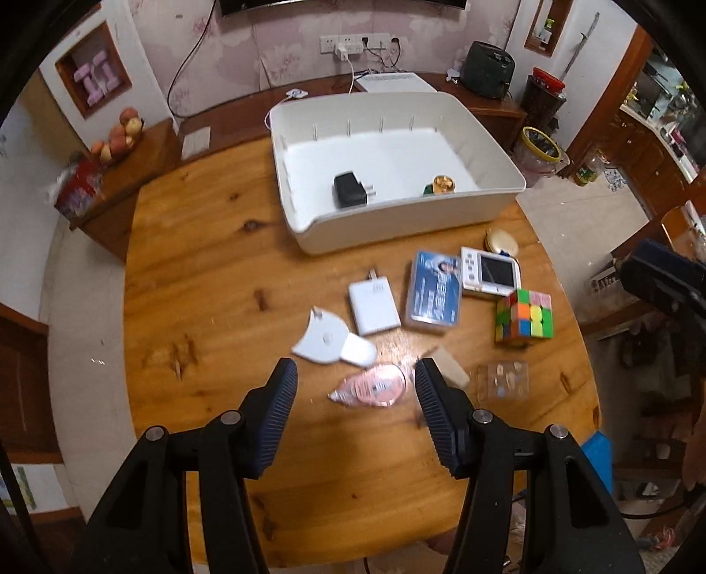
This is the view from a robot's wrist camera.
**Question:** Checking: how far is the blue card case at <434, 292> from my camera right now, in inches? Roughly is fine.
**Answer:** Roughly 11 in.

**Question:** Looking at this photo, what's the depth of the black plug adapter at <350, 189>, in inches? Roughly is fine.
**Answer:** Roughly 13 in.

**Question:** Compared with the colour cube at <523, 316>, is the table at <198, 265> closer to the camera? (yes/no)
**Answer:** No.

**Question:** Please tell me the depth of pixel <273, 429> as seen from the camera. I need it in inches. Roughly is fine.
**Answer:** Roughly 3 in.

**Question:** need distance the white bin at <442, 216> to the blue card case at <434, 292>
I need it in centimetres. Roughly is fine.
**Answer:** Roughly 10 cm.

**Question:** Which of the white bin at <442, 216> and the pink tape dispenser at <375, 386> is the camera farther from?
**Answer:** The white bin.

